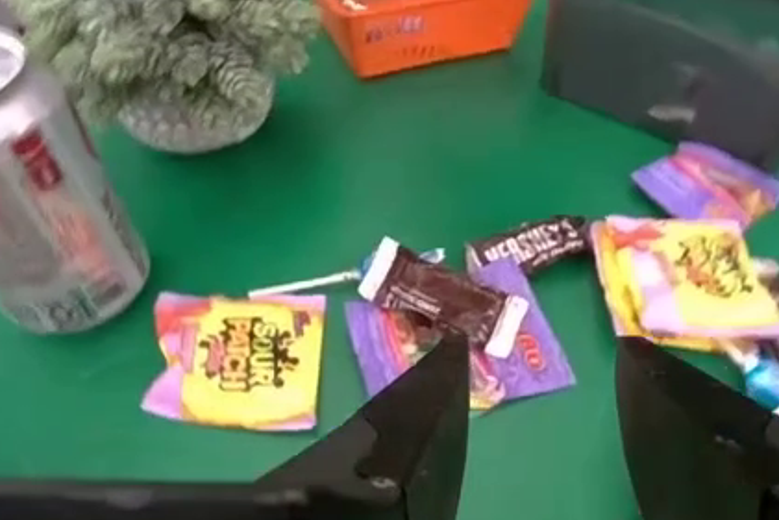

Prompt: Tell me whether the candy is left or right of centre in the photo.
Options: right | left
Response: left

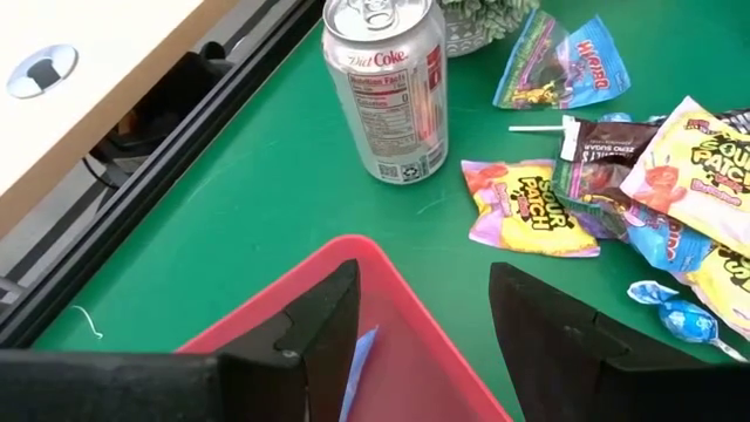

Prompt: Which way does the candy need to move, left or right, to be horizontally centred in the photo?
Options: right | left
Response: left

